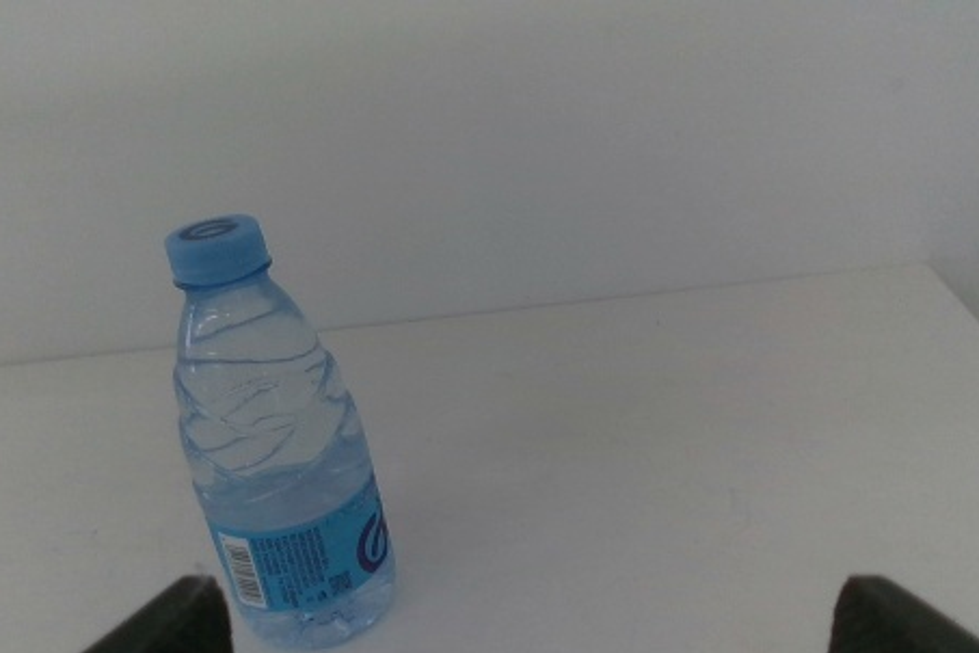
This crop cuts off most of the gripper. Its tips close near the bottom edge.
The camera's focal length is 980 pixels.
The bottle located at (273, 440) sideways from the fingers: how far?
left 7.9 cm
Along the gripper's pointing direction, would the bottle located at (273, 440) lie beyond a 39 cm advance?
nope
